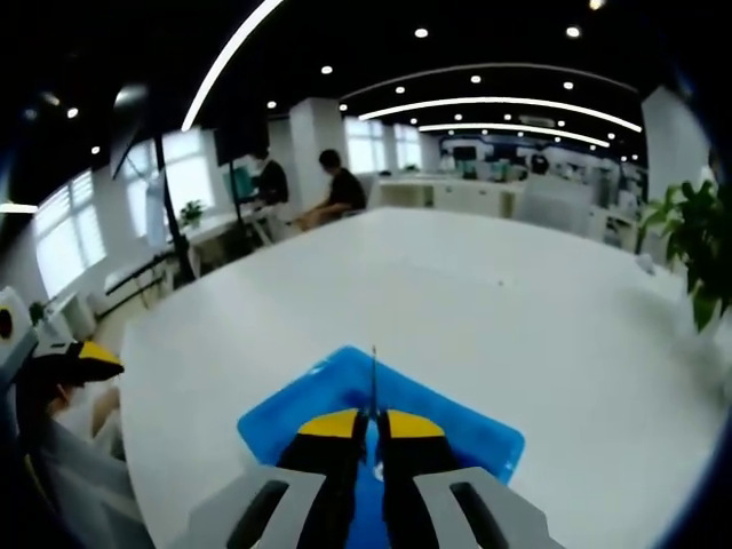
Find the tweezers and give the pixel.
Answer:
(374, 371)

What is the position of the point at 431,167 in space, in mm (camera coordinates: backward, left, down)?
(-5112, -1494, -3001)

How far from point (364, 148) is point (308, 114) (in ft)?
5.660

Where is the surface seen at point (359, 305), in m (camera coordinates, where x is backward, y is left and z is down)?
(-0.378, 0.015, 0.021)

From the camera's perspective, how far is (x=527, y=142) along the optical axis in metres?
3.503

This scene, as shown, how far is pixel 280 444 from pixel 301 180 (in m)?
4.070

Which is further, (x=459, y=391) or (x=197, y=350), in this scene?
(x=197, y=350)

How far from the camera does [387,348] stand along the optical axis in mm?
287

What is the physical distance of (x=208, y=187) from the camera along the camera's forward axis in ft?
9.554

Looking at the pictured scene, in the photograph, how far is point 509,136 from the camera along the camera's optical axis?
371.7 centimetres

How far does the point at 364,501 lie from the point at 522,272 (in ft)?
1.537

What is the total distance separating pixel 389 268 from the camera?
1.623ft

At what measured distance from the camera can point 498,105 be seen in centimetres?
316.4

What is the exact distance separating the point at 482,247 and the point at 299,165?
3773 millimetres

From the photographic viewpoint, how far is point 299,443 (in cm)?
6.9

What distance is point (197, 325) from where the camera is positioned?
0.368 metres

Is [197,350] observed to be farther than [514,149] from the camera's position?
No
